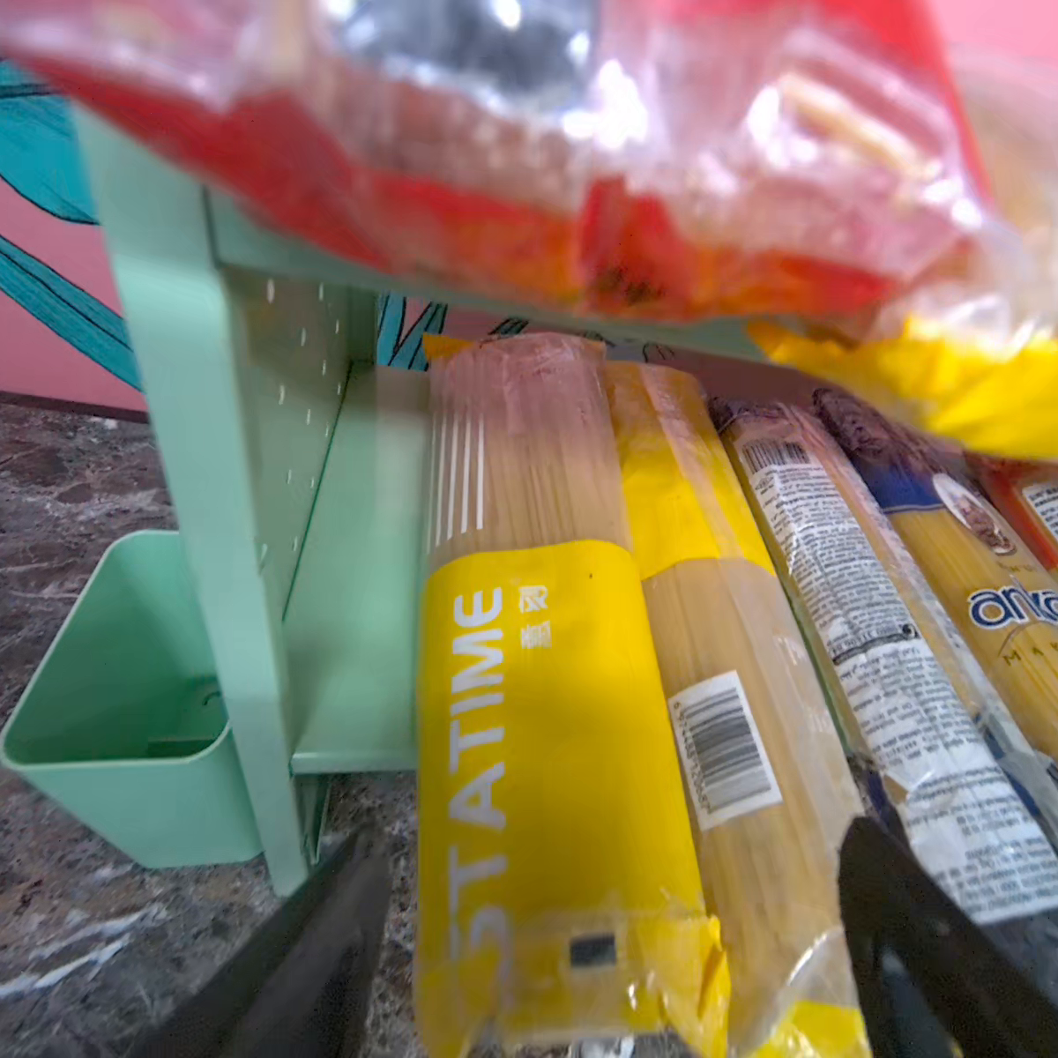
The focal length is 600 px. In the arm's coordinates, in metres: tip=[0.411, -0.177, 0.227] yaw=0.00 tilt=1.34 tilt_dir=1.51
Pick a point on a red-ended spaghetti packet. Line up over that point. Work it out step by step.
Red-ended spaghetti packet: at (666, 160)
Spot straight below the gripper: (537, 960)
Error right in the image ≈ -0.020 m (measured parallel to the ground, though from here the point appears right of the landing spot)
Error up in the image ≈ 0.014 m
Image right, in the arm's axes = (cos(yaw), sin(yaw)) = (cos(0.00), sin(0.00)) = (1.000, 0.000)
Image up, in the arm's axes = (-sin(yaw), cos(yaw)) = (0.000, 1.000)
Move = error right · image right + error up · image up = -0.020 · (1.000, 0.000) + 0.014 · (0.000, 1.000) = (-0.020, 0.014) m
Target = tip + move = (0.411, -0.177) + (-0.020, 0.014) = (0.391, -0.163) m
Distance to move = √((-0.020)² + 0.014²) = 0.024 m
Lined up to begin with (within 0.02 m)? 0.024 ≥ 0.02, so no
